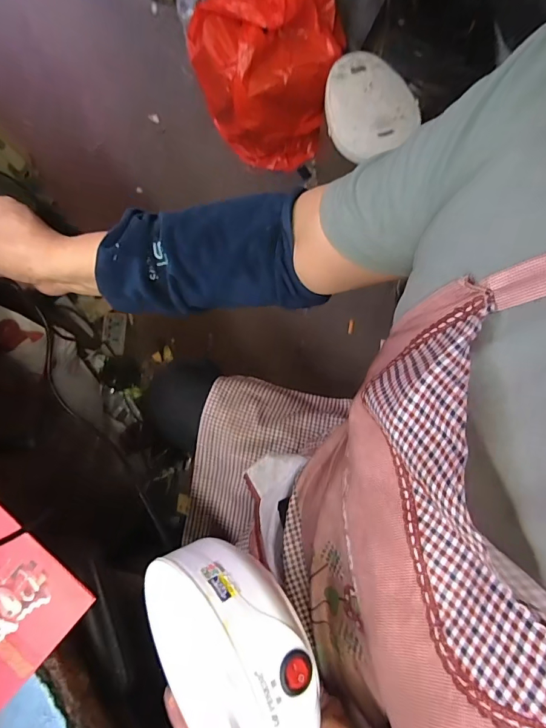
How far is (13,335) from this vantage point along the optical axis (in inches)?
27.26

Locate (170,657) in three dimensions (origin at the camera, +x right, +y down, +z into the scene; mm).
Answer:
(-83, 236, 337)

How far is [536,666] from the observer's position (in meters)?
0.178

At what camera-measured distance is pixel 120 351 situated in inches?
44.88

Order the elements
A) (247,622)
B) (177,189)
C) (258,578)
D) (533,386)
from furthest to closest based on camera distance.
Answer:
(177,189) > (258,578) > (247,622) > (533,386)

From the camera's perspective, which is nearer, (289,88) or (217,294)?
(217,294)

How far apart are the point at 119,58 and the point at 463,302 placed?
158.5 cm

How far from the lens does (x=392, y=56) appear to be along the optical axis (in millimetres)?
977

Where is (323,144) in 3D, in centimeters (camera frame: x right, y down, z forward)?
(15.3, -66.4, 126.7)

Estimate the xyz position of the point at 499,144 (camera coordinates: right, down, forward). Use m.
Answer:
(0.118, -0.114, 0.218)

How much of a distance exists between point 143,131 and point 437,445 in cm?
144.3

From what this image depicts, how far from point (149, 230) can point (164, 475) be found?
84.5 centimetres

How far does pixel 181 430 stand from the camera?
27.65 inches

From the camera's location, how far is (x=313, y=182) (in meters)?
1.245

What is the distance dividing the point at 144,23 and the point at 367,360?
1.310 m

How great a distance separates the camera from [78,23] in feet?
4.523

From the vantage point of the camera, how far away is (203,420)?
0.601 metres

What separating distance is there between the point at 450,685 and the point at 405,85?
118.1 cm

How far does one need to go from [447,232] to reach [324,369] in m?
1.022

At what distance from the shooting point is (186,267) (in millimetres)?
400

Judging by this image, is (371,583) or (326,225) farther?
(326,225)

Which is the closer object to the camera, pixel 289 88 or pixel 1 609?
pixel 1 609

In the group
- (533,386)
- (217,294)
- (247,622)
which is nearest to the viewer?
(533,386)
